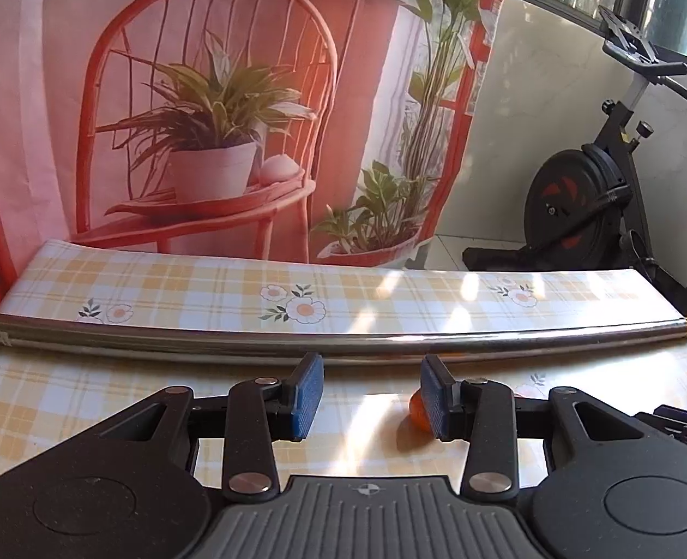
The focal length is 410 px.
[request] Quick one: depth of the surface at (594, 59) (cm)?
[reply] It's roughly 118.7 cm from the lens.
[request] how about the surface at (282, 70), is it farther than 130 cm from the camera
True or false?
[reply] False
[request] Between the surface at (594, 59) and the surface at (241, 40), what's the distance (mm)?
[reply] The distance is about 1419 mm.
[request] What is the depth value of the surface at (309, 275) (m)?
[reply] Its depth is about 0.443 m.
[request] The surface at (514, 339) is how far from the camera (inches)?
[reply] Somewhere near 14.1 in.
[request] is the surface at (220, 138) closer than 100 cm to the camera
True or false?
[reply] True
